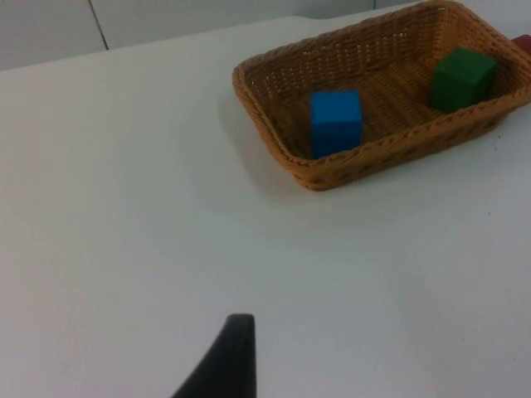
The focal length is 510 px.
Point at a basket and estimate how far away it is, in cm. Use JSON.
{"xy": [331, 170], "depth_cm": 46.5}
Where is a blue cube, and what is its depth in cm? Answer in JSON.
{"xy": [336, 121], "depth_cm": 49.9}
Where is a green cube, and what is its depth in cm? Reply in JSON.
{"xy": [463, 78], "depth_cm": 52.3}
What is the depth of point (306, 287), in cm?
45.3
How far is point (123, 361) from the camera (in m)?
0.421
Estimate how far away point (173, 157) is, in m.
0.574
